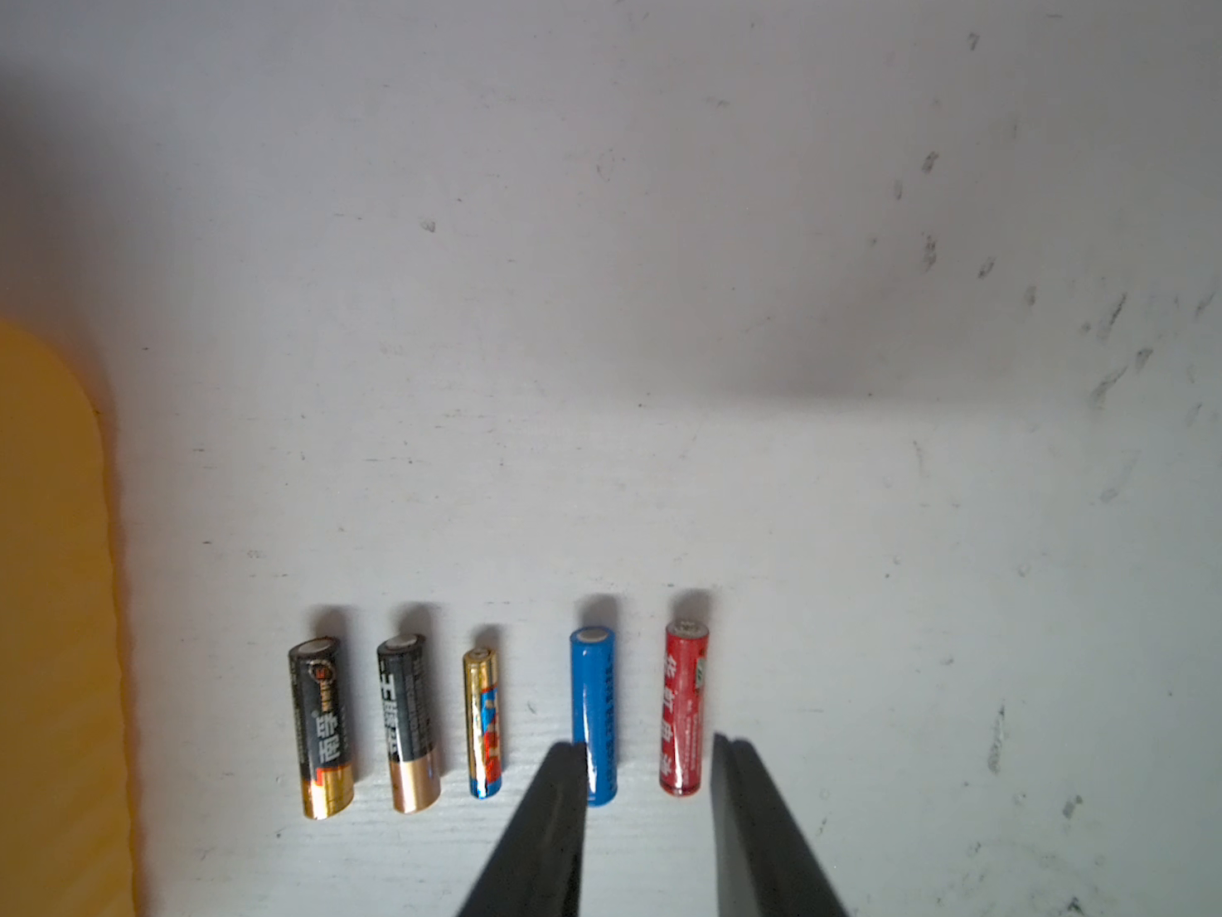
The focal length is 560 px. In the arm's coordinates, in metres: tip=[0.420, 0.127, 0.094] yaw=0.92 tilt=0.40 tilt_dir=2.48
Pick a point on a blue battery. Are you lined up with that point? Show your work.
Blue battery: at (590, 640)
Going straight down, the gripper lands at: (642, 608)
Offset right in the picture ≈ -0.016 m
Offset up in the picture ≈ -0.006 m
Picture right, in the arm's axes = (cos(yaw), sin(yaw)) = (cos(0.92), sin(0.92)) = (0.606, 0.796)
Picture up, in the arm's axes = (-sin(yaw), cos(yaw)) = (-0.796, 0.606)
Move = offset right × picture right + offset up × picture up = -0.016 × (0.606, 0.796) + (-0.006) × (-0.796, 0.606) = (-0.005, -0.016) m
New position = tip + move = (0.420, 0.127) + (-0.005, -0.016) = (0.415, 0.111) m
Length of the move = √((-0.005)² + (-0.016)²) = 0.017 m
Lined up (within 0.02 m)? 0.017 < 0.02, so yes
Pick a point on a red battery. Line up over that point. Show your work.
Red battery: at (684, 633)
Going straight down, the gripper lands at: (642, 608)
Offset right in the picture ≈ 0.012 m
Offset up in the picture ≈ -0.005 m
Picture right, in the arm's axes = (cos(yaw), sin(yaw)) = (cos(0.92), sin(0.92)) = (0.606, 0.796)
Picture up, in the arm's axes = (-sin(yaw), cos(yaw)) = (-0.796, 0.606)
Move = offset right × picture right + offset up × picture up = 0.012 × (0.606, 0.796) + (-0.005) × (-0.796, 0.606) = (0.011, 0.007) m
New position = tip + move = (0.420, 0.127) + (0.011, 0.007) = (0.431, 0.134) m
Length of the move = √(0.011² + 0.007²) = 0.013 m
Lined up before moving (within 0.02 m)? 0.013 < 0.02, so yes
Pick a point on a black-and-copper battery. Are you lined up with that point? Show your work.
Black-and-copper battery: at (314, 657)
Going straight down, the gripper lands at: (642, 608)
Offset right in the picture ≈ -0.097 m
Offset up in the picture ≈ -0.011 m
Picture right, in the arm's axes = (cos(yaw), sin(yaw)) = (cos(0.92), sin(0.92)) = (0.606, 0.796)
Picture up, in the arm's axes = (-sin(yaw), cos(yaw)) = (-0.796, 0.606)
Move = offset right × picture right + offset up × picture up = -0.097 × (0.606, 0.796) + (-0.011) × (-0.796, 0.606) = (-0.050, -0.084) m
New position = tip + move = (0.420, 0.127) + (-0.050, -0.084) = (0.370, 0.043) m
Length of the move = √((-0.050)² + (-0.084)²) = 0.098 m
Lined up (within 0.02 m)? 0.098 ≥ 0.02, so no
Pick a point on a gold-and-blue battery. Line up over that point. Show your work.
Gold-and-blue battery: at (480, 665)
Going straight down, the gripper lands at: (642, 608)
Offset right in the picture ≈ -0.049 m
Offset up in the picture ≈ -0.015 m
Picture right, in the arm's axes = (cos(yaw), sin(yaw)) = (cos(0.92), sin(0.92)) = (0.606, 0.796)
Picture up, in the arm's axes = (-sin(yaw), cos(yaw)) = (-0.796, 0.606)
Move = offset right × picture right + offset up × picture up = -0.049 × (0.606, 0.796) + (-0.015) × (-0.796, 0.606) = (-0.018, -0.048) m
New position = tip + move = (0.420, 0.127) + (-0.018, -0.048) = (0.402, 0.079) m
Length of the move = √((-0.018)² + (-0.048)²) = 0.051 m
Lined up before moving (within 0.02 m)? 0.051 ≥ 0.02, so no
